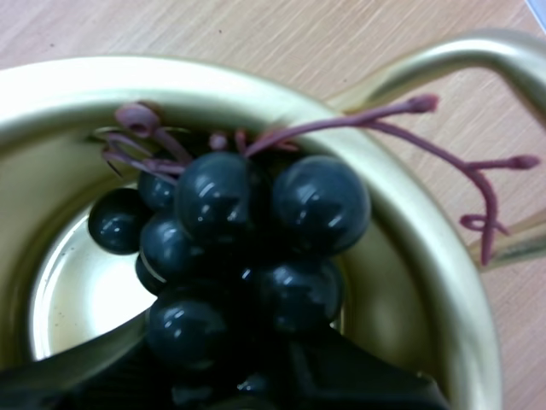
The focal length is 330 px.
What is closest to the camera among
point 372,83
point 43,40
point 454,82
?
point 372,83

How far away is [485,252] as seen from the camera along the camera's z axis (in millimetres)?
75

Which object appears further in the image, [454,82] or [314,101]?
[454,82]

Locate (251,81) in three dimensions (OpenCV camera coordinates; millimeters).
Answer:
(-5, -25, 66)

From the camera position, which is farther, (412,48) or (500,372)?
(412,48)

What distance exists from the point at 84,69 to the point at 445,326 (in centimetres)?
9.3

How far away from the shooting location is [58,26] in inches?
4.91

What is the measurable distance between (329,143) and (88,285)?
0.12 meters

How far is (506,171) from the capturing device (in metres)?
0.16

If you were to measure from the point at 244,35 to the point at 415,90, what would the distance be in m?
0.08

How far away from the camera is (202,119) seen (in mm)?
68

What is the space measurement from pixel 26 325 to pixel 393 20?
19.8cm

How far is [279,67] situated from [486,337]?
0.385ft

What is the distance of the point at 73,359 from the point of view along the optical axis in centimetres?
6.2

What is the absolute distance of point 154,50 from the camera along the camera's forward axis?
0.427 feet

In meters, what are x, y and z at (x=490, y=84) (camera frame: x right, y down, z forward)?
(0.100, -0.057, 0.152)

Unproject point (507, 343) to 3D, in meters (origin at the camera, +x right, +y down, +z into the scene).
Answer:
(0.116, 0.068, 0.164)

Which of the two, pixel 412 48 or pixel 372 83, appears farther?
pixel 412 48

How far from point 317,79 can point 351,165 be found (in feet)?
0.27

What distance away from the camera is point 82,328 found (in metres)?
0.14

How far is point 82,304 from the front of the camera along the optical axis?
0.14 meters

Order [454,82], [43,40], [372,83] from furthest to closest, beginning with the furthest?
1. [454,82]
2. [43,40]
3. [372,83]

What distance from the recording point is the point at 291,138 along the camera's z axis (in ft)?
0.23
